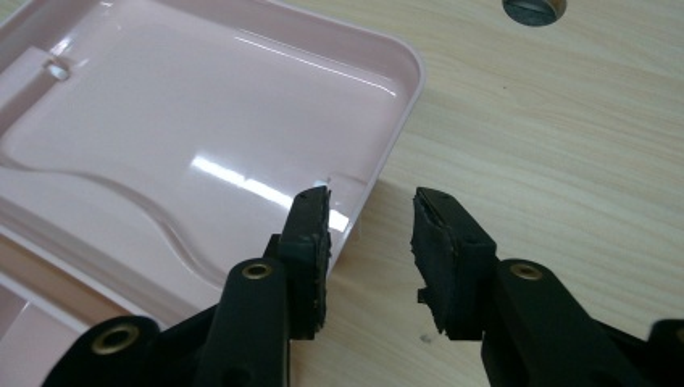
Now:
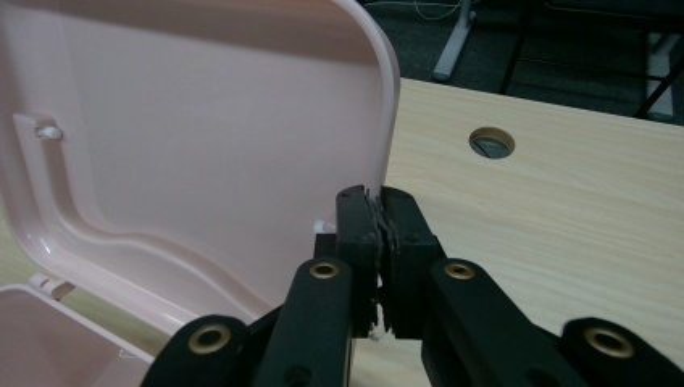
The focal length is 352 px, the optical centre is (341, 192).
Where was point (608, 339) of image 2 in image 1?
on the gripper
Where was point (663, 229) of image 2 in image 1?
out of view
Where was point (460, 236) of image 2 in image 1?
[472, 130]
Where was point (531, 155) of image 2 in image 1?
[586, 22]
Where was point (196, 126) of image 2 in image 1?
out of view
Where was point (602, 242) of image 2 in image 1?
[658, 145]
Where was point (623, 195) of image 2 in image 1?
out of view
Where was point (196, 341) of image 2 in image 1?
on the gripper
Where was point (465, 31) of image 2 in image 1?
out of view
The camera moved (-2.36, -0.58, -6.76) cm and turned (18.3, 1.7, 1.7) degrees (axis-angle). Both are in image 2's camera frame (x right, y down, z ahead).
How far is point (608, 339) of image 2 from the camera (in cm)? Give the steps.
Match in image 1: it moves with the camera, so can't triangulate
Depth by eye ≈ 5.7 cm
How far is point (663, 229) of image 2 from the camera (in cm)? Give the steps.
Match in image 1: out of view, so can't triangulate
Depth by eye ≈ 31.4 cm
